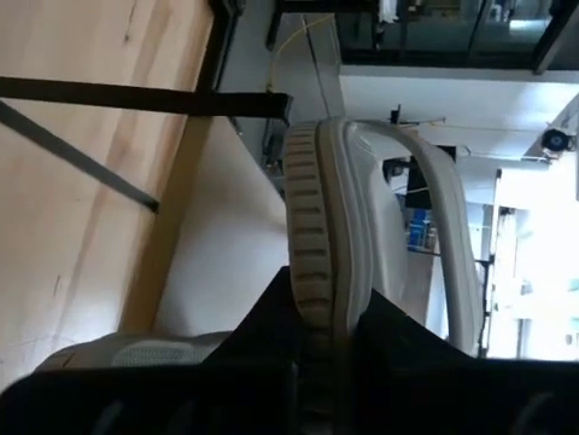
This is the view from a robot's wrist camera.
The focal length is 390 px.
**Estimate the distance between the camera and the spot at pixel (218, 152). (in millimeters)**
roughly 172 mm

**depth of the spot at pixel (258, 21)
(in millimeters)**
roughly 2757 mm

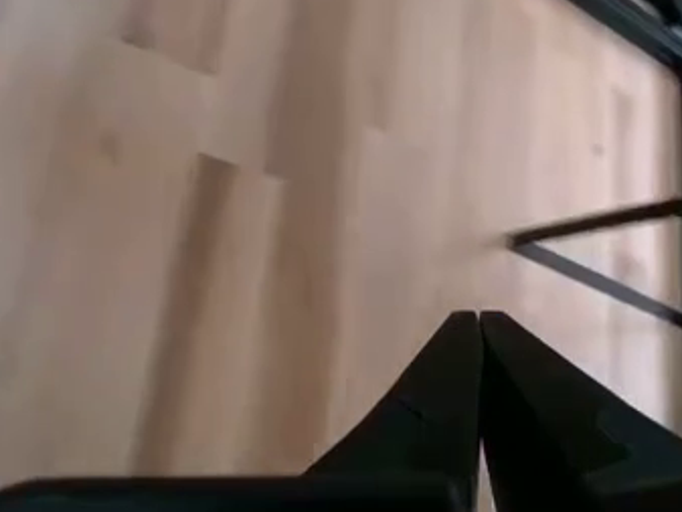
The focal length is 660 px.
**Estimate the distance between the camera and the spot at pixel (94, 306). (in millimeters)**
roughly 285 mm

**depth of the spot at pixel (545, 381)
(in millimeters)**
roughly 76 mm

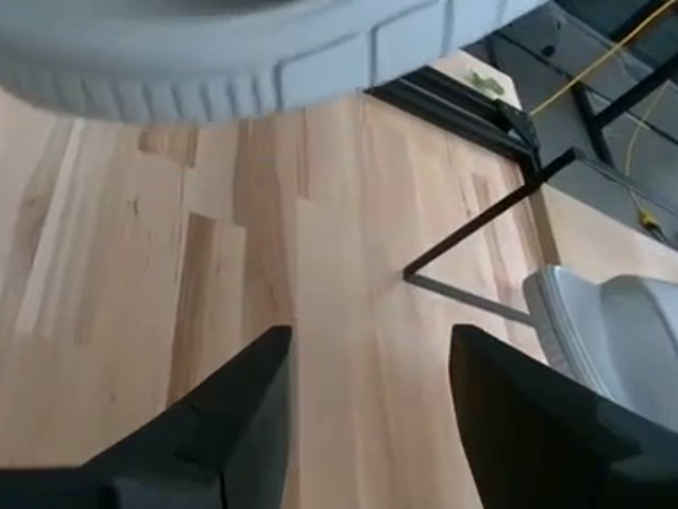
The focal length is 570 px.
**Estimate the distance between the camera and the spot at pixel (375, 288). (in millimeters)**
roughly 478 mm

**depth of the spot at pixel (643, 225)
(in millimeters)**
roughly 3072 mm

